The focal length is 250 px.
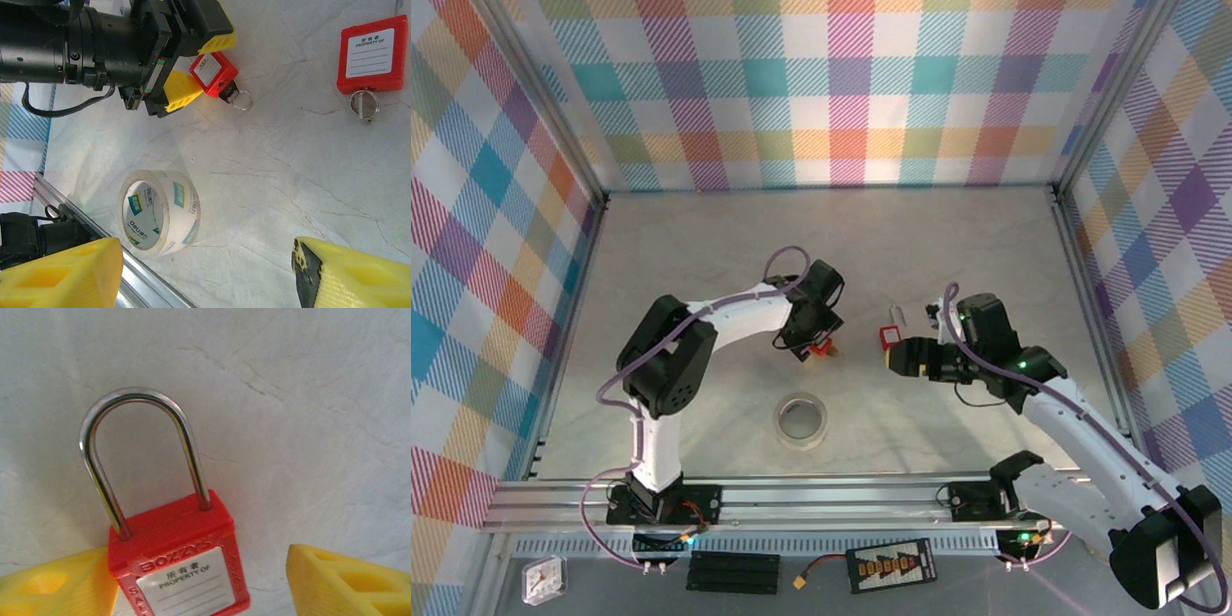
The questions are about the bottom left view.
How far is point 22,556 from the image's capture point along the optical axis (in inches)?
3.22

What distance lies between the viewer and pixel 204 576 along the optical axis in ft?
0.263

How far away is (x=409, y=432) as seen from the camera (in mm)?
112

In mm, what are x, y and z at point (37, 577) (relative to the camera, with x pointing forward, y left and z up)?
(69, 45, -32)

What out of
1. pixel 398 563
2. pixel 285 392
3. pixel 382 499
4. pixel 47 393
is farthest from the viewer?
pixel 398 563

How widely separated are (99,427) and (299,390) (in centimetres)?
6.7

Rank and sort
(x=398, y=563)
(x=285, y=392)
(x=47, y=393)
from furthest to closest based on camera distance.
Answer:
1. (x=398, y=563)
2. (x=285, y=392)
3. (x=47, y=393)

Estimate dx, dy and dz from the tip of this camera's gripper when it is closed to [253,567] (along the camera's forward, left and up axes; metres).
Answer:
(0.024, -0.023, -0.014)

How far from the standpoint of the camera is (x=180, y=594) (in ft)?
0.264

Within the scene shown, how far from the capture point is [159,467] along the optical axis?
84mm

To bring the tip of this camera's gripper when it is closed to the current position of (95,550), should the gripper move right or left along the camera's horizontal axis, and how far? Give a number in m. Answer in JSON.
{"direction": "left", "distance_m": 0.036}

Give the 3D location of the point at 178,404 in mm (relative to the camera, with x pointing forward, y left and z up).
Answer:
(77, 7, 18)

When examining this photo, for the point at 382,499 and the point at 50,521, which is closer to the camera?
the point at 50,521

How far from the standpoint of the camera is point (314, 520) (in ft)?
0.382

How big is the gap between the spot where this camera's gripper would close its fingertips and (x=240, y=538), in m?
0.021

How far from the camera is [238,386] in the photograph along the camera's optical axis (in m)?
0.081

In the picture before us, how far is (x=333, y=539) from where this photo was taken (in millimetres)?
126

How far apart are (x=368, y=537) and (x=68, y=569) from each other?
14.3 cm

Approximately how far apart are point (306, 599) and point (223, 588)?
0.086 ft

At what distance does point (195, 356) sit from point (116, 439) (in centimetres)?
3.4

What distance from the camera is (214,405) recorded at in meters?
0.081

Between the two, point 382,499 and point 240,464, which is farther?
point 382,499

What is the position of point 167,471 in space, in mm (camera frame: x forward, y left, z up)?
(85, 11, -3)

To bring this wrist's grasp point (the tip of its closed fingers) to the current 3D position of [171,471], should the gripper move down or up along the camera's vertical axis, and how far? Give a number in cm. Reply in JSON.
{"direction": "up", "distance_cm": 3.2}

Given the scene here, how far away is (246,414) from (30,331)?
0.208 ft

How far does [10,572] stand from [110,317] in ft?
0.282

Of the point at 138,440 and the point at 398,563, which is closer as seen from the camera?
the point at 138,440
